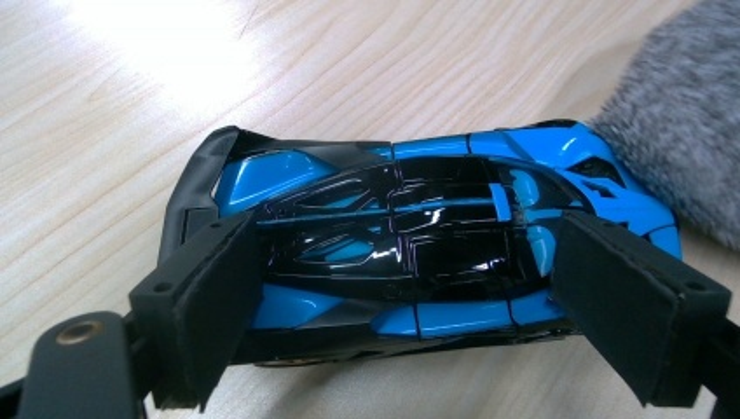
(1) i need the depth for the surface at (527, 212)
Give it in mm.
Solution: About 94 mm from the camera.
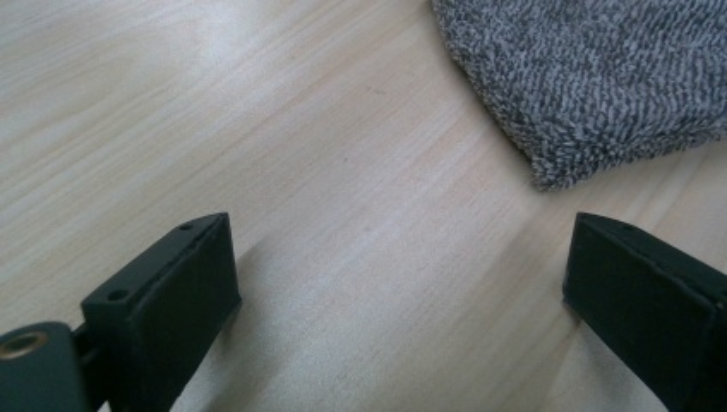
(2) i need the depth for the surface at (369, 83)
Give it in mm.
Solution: About 138 mm from the camera.
